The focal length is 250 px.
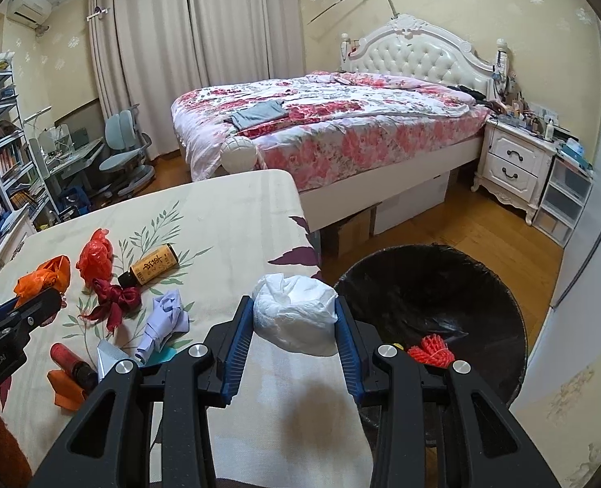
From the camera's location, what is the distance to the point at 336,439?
12.5cm

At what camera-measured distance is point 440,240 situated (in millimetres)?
1150

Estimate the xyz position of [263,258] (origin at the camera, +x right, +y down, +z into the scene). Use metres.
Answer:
(-0.037, 0.015, 0.251)

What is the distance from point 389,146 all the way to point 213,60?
2.446 metres

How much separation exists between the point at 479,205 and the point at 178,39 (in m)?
3.135

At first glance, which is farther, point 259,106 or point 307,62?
point 307,62

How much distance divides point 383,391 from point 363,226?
1.085 meters

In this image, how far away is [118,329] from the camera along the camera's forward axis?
184 mm

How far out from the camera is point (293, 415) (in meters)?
0.138

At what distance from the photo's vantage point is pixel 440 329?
330mm

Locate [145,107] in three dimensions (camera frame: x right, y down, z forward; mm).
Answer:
(-1639, -1454, 2020)

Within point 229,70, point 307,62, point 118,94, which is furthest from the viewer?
point 307,62

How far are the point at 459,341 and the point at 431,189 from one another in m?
1.163

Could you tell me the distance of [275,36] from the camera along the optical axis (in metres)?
2.264

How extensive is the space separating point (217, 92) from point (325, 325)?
6.739 feet

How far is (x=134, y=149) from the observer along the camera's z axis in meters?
1.959

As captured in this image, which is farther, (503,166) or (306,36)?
(306,36)

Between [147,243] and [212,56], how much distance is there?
2841mm

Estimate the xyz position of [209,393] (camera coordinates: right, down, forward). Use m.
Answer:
(-0.027, 0.044, 0.062)

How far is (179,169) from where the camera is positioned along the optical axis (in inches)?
87.21

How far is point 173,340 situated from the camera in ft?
0.591

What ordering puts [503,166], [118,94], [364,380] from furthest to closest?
[118,94] → [503,166] → [364,380]

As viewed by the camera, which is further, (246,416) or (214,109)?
(214,109)
